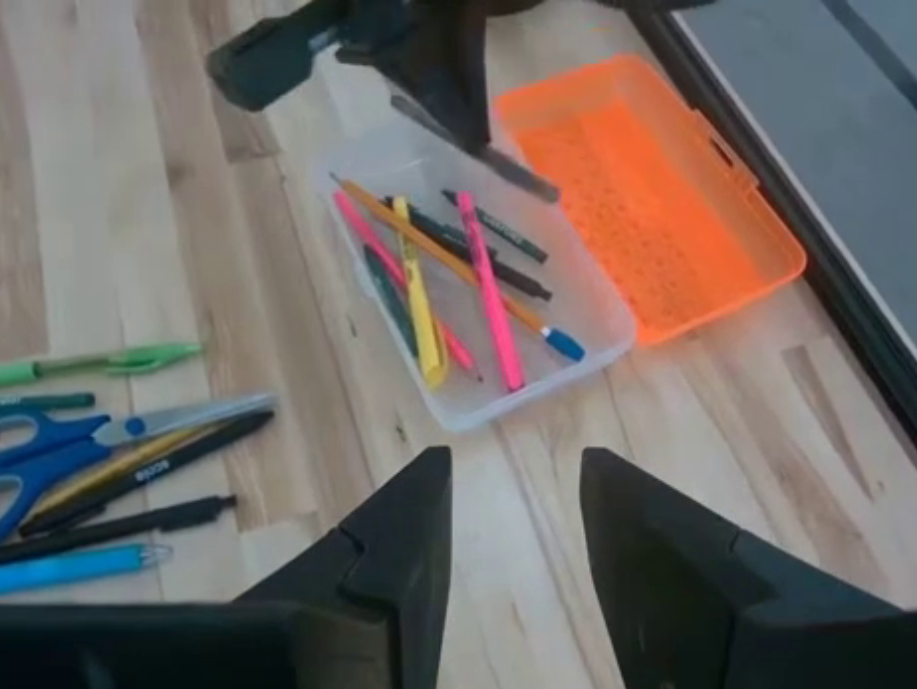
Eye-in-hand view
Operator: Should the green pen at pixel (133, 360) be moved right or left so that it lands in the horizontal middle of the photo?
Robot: Right.
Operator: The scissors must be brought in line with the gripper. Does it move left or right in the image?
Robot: Right.
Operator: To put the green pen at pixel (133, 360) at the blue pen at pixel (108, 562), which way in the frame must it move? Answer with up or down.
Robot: Down.
